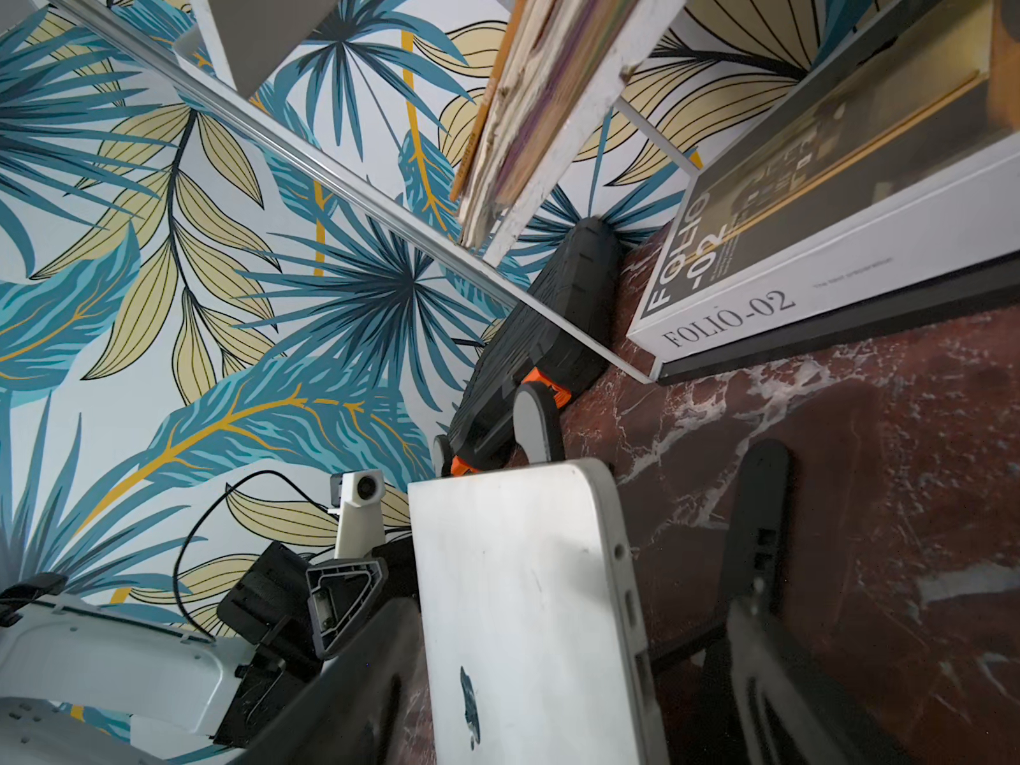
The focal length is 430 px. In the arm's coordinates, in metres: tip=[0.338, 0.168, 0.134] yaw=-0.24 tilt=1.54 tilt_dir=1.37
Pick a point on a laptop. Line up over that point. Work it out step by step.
Laptop: pixel (539, 673)
Going straight down, the gripper lands at: (610, 639)
Error right in the image ≈ -0.046 m
Error up in the image ≈ 0.016 m, after correcting for the viewing angle (in raw pixels, the point is below the landing spot)
Image right, in the arm's axes = (cos(yaw), sin(yaw)) = (cos(-0.24), sin(-0.24)) = (0.971, -0.238)
Image up, in the arm's axes = (-sin(yaw), cos(yaw)) = (0.238, 0.971)
Move = error right · image right + error up · image up = -0.046 · (0.971, -0.238) + 0.016 · (0.238, 0.971) = (-0.041, 0.026) m
New position = tip + move = (0.338, 0.168) + (-0.041, 0.026) = (0.297, 0.194) m
Length of the move = √((-0.041)² + 0.026²) = 0.049 m
Lined up before moving (within 0.02 m)? 0.049 ≥ 0.02, so no
